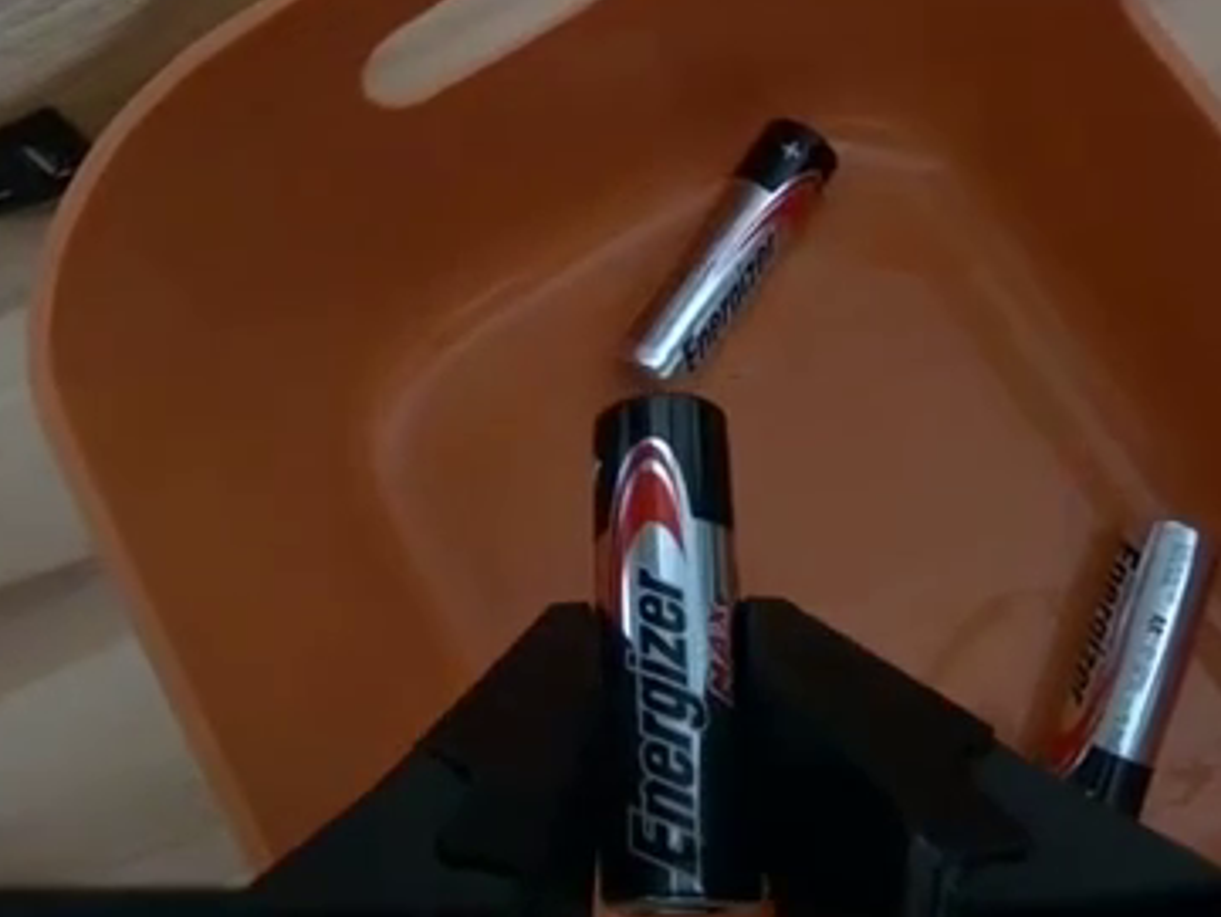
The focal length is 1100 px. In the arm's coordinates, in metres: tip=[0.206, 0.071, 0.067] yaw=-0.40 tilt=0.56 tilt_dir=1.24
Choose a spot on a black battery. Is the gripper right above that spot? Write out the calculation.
Black battery: pixel (674, 854)
Where the gripper would land: (652, 655)
Error right in the image ≈ 0.002 m
Error up in the image ≈ -0.017 m
Image right, in the arm's axes = (cos(yaw), sin(yaw)) = (cos(-0.40), sin(-0.40)) = (0.921, -0.389)
Image up, in the arm's axes = (-sin(yaw), cos(yaw)) = (0.389, 0.921)
Move = error right * image right + error up * image up = 0.002 * (0.921, -0.389) + (-0.017) * (0.389, 0.921) = (-0.005, -0.016) m
Target = tip + move = (0.206, 0.071) + (-0.005, -0.016) = (0.201, 0.055) m
Length of the move = sqrt((-0.005)^2 + (-0.016)^2) = 0.017 m
Lined up (within 0.02 m)? 0.017 < 0.02, so yes
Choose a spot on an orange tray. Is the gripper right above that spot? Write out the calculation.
Orange tray: pixel (1067, 346)
Where the gripper would land: (652, 655)
Error right in the image ≈ 0.072 m
Error up in the image ≈ 0.052 m
Image right, in the arm's axes = (cos(yaw), sin(yaw)) = (cos(-0.40), sin(-0.40)) = (0.921, -0.389)
Image up, in the arm's axes = (-sin(yaw), cos(yaw)) = (0.389, 0.921)
Move = error right * image right + error up * image up = 0.072 * (0.921, -0.389) + 0.052 * (0.389, 0.921) = (0.087, 0.020) m
Target = tip + move = (0.206, 0.071) + (0.087, 0.020) = (0.293, 0.091) m
Length of the move = sqrt(0.087^2 + 0.020^2) = 0.089 m
Lined up (within 0.02 m)? 0.089 >= 0.02, so no
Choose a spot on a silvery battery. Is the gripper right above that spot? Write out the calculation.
Silvery battery: pixel (789, 167)
Where the gripper would land: (652, 655)
Error right in the image ≈ 0.027 m
Error up in the image ≈ 0.081 m
Image right, in the arm's axes = (cos(yaw), sin(yaw)) = (cos(-0.40), sin(-0.40)) = (0.921, -0.389)
Image up, in the arm's axes = (-sin(yaw), cos(yaw)) = (0.389, 0.921)
Move = error right * image right + error up * image up = 0.027 * (0.921, -0.389) + 0.081 * (0.389, 0.921) = (0.056, 0.064) m
Target = tip + move = (0.206, 0.071) + (0.056, 0.064) = (0.262, 0.135) m
Length of the move = sqrt(0.056^2 + 0.064^2) = 0.085 m
Lined up (within 0.02 m)? 0.085 >= 0.02, so no
